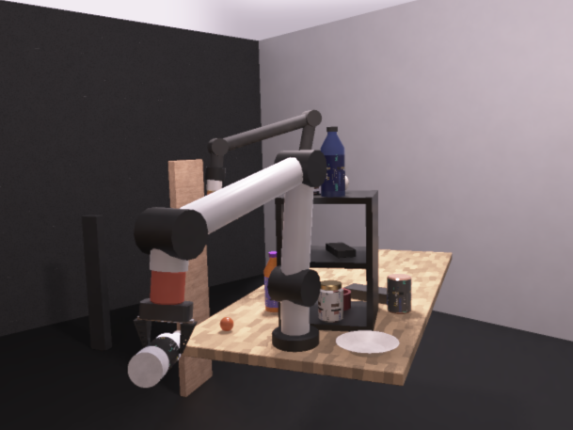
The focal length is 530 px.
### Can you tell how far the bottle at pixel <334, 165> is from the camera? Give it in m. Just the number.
1.44

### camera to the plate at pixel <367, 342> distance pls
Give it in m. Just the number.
1.37

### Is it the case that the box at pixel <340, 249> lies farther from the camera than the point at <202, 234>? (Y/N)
Y

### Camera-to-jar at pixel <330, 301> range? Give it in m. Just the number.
1.48

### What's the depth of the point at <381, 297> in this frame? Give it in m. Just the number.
1.72

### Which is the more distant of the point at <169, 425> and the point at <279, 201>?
point at <169, 425>

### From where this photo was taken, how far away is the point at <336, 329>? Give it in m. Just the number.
1.47

